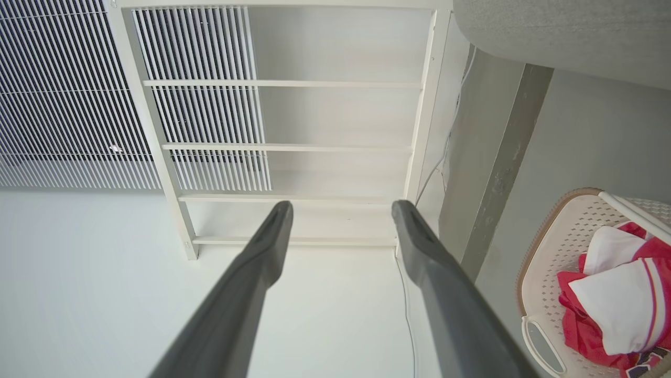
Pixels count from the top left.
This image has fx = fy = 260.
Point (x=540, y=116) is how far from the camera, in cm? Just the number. 61.7
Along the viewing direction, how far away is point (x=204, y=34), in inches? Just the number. 28.2
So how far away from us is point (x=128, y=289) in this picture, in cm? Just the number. 98.9
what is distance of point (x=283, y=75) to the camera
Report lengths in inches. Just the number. 37.5
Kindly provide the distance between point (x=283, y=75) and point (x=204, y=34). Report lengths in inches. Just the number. 11.8
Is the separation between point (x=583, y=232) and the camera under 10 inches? nope
